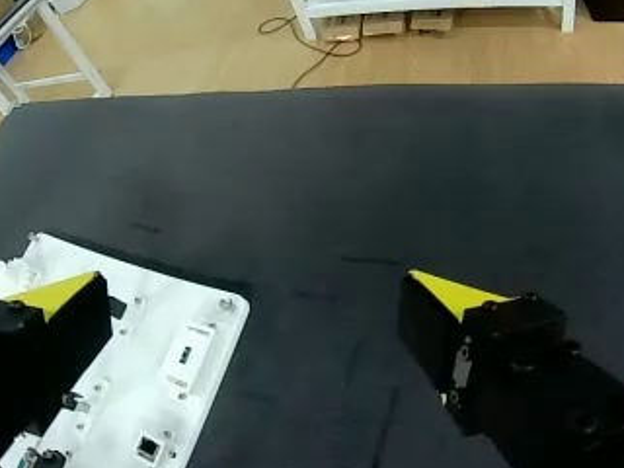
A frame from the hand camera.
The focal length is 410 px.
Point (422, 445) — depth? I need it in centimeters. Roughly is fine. 22
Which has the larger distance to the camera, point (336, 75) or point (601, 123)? point (336, 75)
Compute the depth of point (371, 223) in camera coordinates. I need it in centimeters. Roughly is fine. 31
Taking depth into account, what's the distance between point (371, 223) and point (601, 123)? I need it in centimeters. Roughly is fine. 21
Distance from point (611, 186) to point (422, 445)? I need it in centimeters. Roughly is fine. 22
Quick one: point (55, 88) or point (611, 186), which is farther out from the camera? point (55, 88)
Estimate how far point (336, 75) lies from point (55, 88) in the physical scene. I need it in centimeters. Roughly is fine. 174
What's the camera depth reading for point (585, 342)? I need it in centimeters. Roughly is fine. 21
